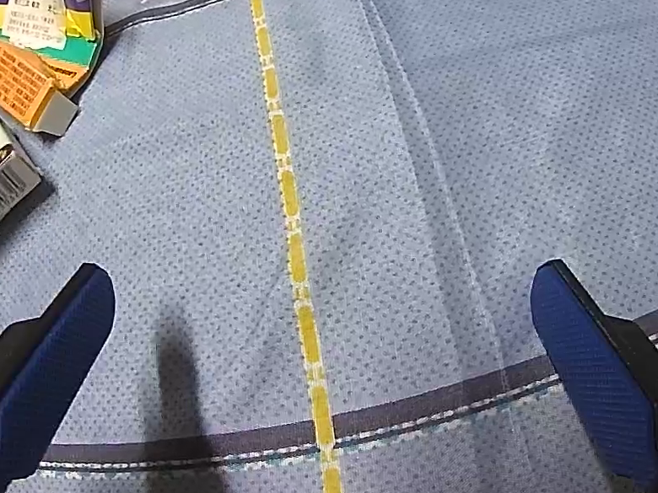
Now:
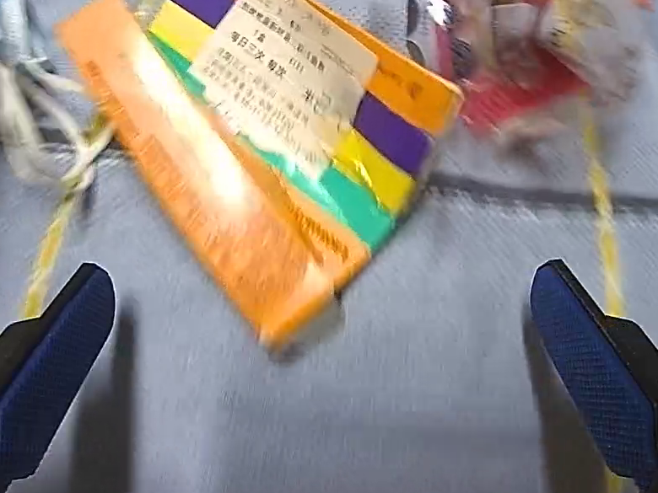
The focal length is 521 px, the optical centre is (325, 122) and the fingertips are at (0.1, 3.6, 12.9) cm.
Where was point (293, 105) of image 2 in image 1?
[46, 18]
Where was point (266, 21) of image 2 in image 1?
out of view
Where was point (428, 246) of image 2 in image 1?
[124, 52]
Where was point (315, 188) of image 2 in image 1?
[62, 53]
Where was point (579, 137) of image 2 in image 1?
out of view
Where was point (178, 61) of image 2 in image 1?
out of view
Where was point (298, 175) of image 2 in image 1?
[54, 52]
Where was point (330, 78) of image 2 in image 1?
out of view
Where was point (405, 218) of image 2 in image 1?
[110, 44]
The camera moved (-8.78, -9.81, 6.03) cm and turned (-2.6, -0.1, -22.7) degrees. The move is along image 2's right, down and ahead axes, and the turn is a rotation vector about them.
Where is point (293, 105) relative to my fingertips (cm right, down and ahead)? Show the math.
Match in image 1: (46, 18)
Lens distortion: too large to triangulate
Depth: about 14.1 cm
Right of the camera = (x - centre x) * depth / focal length = (293 - 325) * 14.1 / 521 = -0.9 cm
Down from the camera = (y - centre y) * depth / focal length = (105 - 122) * 14.1 / 521 = -0.5 cm
From the fingertips = (right, down, depth) - fingertips = (-0.9, -0.5, 14.1) - (0.1, 3.6, 12.9) = (-1.0, -4.1, 1.2) cm
Between the fingers? no
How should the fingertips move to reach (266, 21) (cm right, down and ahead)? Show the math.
Match in image 1: out of view, so can't triangulate
Depth: about 14.9 cm
Right of the camera = (x - centre x) * depth / focal length = (266 - 325) * 14.9 / 521 = -1.7 cm
Down from the camera = (y - centre y) * depth / focal length = (21 - 122) * 14.9 / 521 = -2.9 cm
From the fingertips = (right, down, depth) - fingertips = (-1.7, -2.9, 14.9) - (0.1, 3.6, 12.9) = (-1.8, -6.5, 2.0) cm
Between the fingers? no
